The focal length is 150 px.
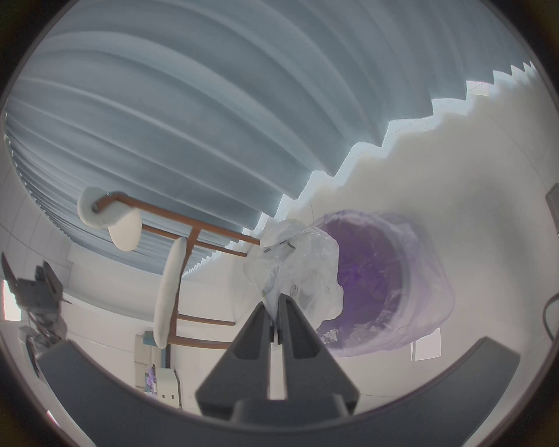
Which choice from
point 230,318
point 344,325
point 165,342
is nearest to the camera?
point 344,325

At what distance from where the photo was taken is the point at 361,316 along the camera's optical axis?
0.174 metres

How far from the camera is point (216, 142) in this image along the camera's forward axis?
1.436 feet

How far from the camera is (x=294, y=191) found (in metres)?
0.654

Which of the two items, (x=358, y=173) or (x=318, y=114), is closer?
(x=318, y=114)

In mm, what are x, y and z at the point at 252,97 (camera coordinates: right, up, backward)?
(-68, 324, -312)

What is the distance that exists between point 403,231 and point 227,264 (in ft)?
3.713

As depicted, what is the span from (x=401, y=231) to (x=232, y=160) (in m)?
0.518

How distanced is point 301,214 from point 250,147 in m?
0.359

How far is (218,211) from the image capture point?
2.563 ft

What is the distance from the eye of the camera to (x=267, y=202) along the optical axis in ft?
2.454

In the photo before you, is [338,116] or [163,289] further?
[338,116]

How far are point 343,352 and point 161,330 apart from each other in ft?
1.450

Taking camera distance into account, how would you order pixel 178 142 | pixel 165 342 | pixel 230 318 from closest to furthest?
pixel 165 342
pixel 178 142
pixel 230 318

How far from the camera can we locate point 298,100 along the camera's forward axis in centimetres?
36.9

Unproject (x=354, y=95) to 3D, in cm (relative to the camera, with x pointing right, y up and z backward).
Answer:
(20.0, 34.1, -29.6)

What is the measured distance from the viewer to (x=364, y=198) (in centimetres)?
46.4

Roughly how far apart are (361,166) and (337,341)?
56.0 cm

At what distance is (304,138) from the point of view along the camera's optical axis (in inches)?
16.88

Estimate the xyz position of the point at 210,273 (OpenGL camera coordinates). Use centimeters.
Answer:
(-66.6, -47.1, -134.1)

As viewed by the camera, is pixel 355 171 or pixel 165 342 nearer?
pixel 165 342

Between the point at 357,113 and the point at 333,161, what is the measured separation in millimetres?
193

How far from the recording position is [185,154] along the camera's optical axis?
503mm
